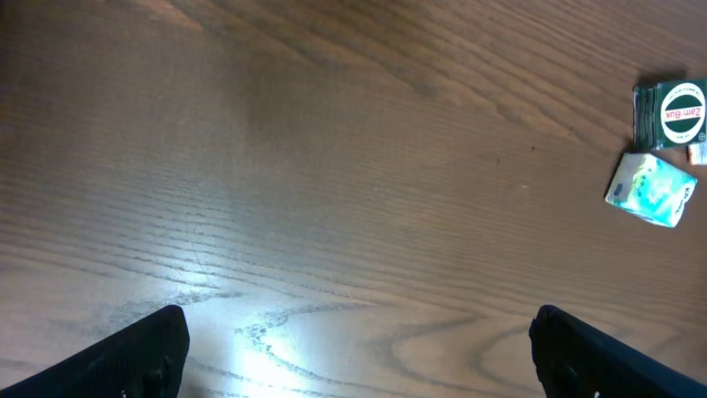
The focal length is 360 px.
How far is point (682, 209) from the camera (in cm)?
36.2
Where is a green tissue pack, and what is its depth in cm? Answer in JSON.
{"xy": [652, 188], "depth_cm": 34.7}
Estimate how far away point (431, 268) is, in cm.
31.9
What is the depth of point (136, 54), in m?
0.237
